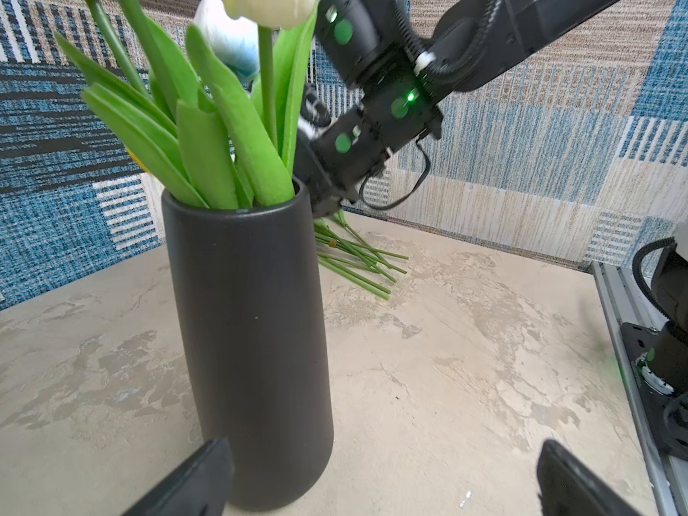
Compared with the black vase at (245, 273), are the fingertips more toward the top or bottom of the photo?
bottom
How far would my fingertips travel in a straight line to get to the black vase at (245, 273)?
approximately 98 millimetres
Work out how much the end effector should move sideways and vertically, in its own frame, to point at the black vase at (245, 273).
62 millimetres left; 21 millimetres up
